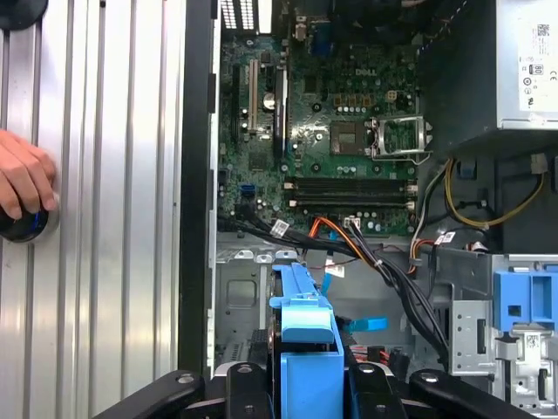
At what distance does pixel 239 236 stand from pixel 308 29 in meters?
0.258

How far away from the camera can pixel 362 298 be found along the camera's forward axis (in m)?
0.422

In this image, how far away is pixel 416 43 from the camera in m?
0.423

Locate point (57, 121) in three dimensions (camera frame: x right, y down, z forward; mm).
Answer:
(-279, -116, 435)

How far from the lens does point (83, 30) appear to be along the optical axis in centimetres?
44.0

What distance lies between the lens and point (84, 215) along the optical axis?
432mm

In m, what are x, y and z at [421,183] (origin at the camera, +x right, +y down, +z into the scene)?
(0.181, -0.037, 0.432)

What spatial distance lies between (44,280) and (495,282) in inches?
19.39

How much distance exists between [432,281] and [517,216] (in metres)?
0.133

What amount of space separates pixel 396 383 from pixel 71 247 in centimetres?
43.5

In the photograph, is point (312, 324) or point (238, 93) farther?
point (238, 93)

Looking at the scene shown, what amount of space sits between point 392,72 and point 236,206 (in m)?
0.255

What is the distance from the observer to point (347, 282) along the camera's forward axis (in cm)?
42.1

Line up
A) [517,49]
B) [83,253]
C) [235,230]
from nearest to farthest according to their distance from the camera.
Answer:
[517,49], [235,230], [83,253]

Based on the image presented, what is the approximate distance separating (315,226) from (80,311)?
0.310 meters

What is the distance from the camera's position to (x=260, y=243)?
39.2cm

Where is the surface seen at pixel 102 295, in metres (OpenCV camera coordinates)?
(-0.218, 0.102, 0.429)

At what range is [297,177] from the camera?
413 millimetres

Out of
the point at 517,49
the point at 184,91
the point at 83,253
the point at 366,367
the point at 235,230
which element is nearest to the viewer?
the point at 366,367

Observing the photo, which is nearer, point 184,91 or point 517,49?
point 184,91

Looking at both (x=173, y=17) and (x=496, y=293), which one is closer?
(x=496, y=293)

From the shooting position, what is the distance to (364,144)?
424mm

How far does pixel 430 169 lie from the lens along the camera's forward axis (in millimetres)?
433
